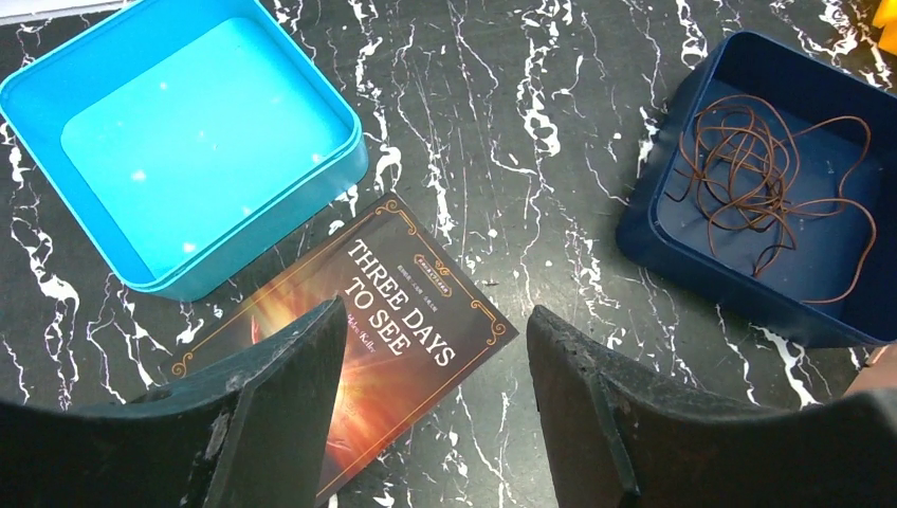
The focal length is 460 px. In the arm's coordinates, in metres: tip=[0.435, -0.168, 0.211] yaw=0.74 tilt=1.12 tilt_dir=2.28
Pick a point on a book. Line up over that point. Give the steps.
Book: pixel (427, 328)
Spot straight below the gripper: (421, 343)
Error right in the image: about 0.004 m
Error up in the image: about 0.011 m
Image right, in the arm's axes = (cos(yaw), sin(yaw)) = (cos(0.74), sin(0.74)) = (0.738, 0.674)
Image up, in the arm's axes = (-sin(yaw), cos(yaw)) = (-0.674, 0.738)
Move = error right * image right + error up * image up = 0.004 * (0.738, 0.674) + 0.011 * (-0.674, 0.738) = (-0.004, 0.011) m
New position = tip + move = (0.435, -0.168) + (-0.004, 0.011) = (0.431, -0.157) m
Length of the move = sqrt((-0.004)^2 + 0.011^2) = 0.012 m
Lined up already (within 0.02 m)? 0.012 < 0.02, so yes
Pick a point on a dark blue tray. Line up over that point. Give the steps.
Dark blue tray: pixel (752, 66)
Spot straight below the gripper: (421, 343)
Error right in the image: about 0.261 m
Error up in the image: about 0.218 m
Image right, in the arm's axes = (cos(yaw), sin(yaw)) = (cos(0.74), sin(0.74)) = (0.738, 0.674)
Image up, in the arm's axes = (-sin(yaw), cos(yaw)) = (-0.674, 0.738)
Move = error right * image right + error up * image up = 0.261 * (0.738, 0.674) + 0.218 * (-0.674, 0.738) = (0.046, 0.337) m
New position = tip + move = (0.435, -0.168) + (0.046, 0.337) = (0.481, 0.169) m
Length of the move = sqrt(0.046^2 + 0.337^2) = 0.340 m
Lined up already (within 0.02 m)? 0.340 >= 0.02, so no
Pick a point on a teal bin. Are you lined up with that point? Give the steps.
Teal bin: pixel (185, 126)
Spot straight below the gripper: (421, 343)
Error right in the image: about -0.190 m
Error up in the image: about 0.170 m
Image right, in the arm's axes = (cos(yaw), sin(yaw)) = (cos(0.74), sin(0.74)) = (0.738, 0.674)
Image up, in the arm's axes = (-sin(yaw), cos(yaw)) = (-0.674, 0.738)
Move = error right * image right + error up * image up = -0.190 * (0.738, 0.674) + 0.170 * (-0.674, 0.738) = (-0.255, -0.003) m
New position = tip + move = (0.435, -0.168) + (-0.255, -0.003) = (0.180, -0.171) m
Length of the move = sqrt((-0.255)^2 + (-0.003)^2) = 0.255 m
Lined up (within 0.02 m)? 0.255 >= 0.02, so no
